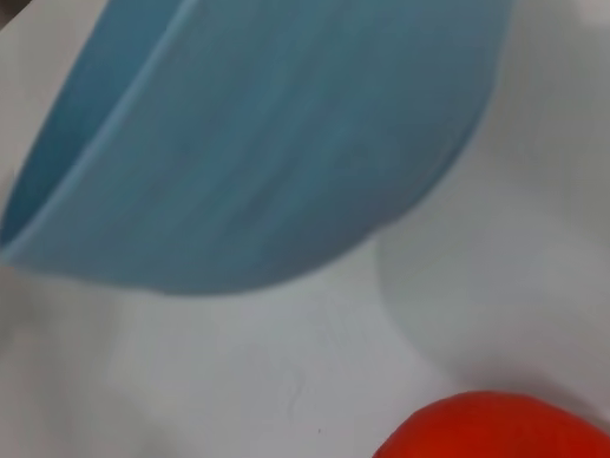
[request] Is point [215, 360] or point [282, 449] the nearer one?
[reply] point [282, 449]
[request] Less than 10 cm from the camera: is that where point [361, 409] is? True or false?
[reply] false
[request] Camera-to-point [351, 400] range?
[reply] 24 cm
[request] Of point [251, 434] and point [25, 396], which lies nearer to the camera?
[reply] point [251, 434]
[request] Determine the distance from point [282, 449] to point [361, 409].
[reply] 3 cm
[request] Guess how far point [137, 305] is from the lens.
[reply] 33 cm
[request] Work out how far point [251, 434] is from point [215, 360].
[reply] 4 cm
